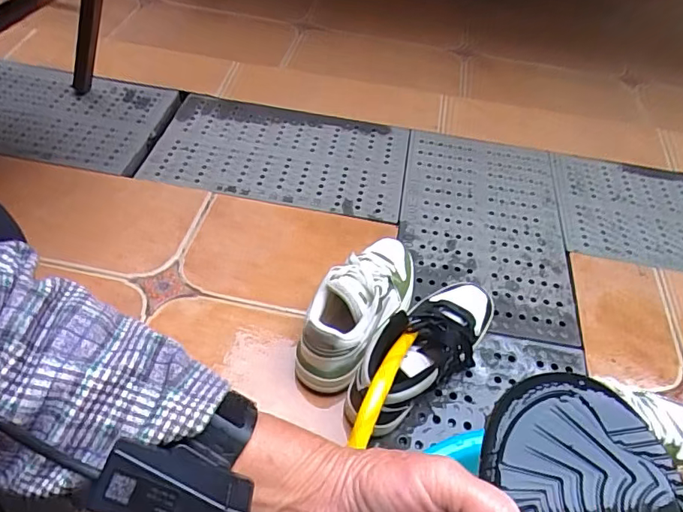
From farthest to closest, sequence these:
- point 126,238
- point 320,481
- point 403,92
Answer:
point 403,92
point 126,238
point 320,481

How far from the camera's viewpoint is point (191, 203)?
0.938m

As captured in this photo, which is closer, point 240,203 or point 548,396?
point 548,396

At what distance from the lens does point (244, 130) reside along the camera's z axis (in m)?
1.178

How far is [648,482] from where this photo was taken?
0.250 metres

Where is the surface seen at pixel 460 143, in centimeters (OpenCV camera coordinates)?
(26.6, -25.2, 112.0)

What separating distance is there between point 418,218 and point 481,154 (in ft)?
0.831

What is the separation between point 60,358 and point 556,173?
99.2 cm

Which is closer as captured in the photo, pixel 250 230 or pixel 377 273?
pixel 377 273

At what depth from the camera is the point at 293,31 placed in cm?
213.7

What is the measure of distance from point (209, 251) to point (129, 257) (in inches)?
5.21

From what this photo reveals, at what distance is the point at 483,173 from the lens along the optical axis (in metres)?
1.030

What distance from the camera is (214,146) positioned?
3.658 ft

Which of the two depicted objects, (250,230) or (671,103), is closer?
(250,230)

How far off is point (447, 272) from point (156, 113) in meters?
0.772

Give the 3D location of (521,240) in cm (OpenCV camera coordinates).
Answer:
(32.4, -2.8, 90.5)

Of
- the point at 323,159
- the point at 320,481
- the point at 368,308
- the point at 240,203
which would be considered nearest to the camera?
the point at 320,481

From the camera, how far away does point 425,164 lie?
1.067 metres

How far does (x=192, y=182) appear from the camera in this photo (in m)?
1.006

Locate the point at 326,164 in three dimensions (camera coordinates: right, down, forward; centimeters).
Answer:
(-3.3, -19.6, 108.1)

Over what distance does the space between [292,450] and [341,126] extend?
3.257 feet

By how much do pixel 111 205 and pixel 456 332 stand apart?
2.171 feet

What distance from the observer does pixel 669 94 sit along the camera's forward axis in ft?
4.408
